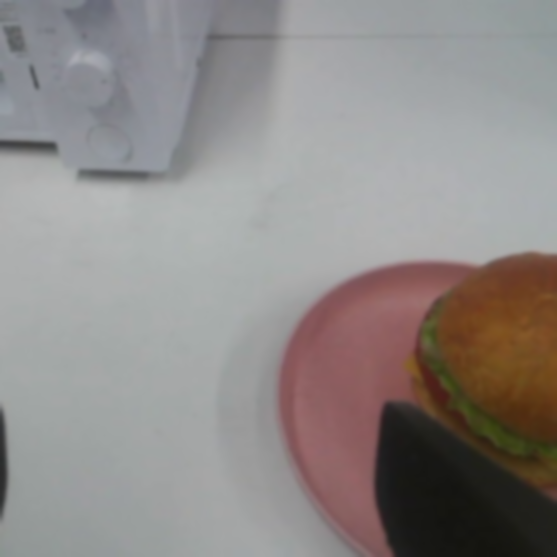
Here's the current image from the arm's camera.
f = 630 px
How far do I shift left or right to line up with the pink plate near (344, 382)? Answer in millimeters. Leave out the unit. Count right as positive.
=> 97
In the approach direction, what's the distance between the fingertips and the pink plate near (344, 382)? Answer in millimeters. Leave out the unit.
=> 236
